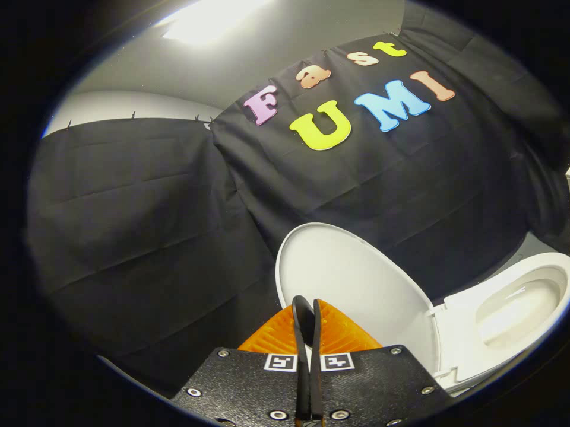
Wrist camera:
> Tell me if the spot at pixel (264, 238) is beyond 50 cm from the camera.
Yes
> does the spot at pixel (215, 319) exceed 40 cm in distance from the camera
Yes
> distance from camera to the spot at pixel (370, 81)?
79.0 cm
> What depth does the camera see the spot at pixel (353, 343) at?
7.9 cm
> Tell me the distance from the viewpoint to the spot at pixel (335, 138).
90.5 cm
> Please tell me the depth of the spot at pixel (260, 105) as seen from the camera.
105.9 cm
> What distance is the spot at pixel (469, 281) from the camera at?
67.3 cm
